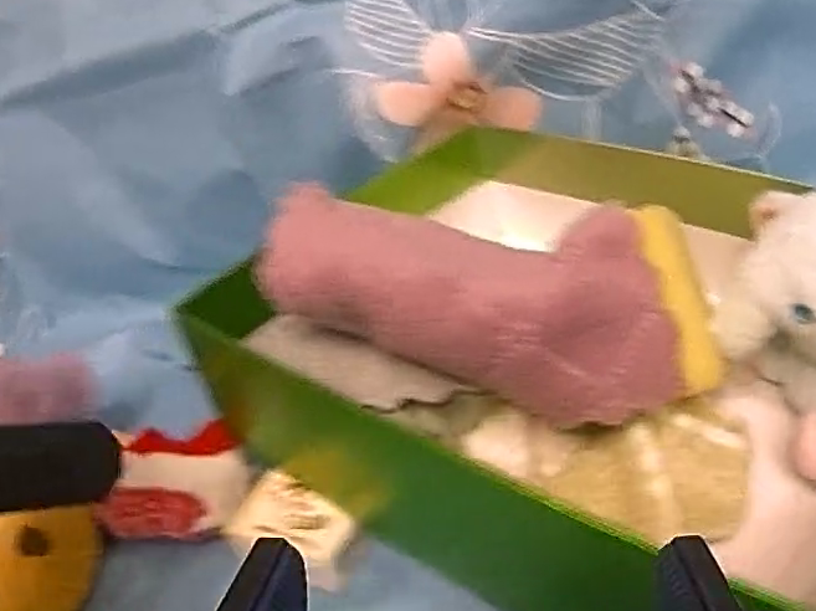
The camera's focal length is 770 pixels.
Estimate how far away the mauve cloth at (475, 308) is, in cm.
23.9
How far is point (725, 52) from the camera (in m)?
0.369
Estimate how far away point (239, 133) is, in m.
0.430
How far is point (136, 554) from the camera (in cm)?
32.7
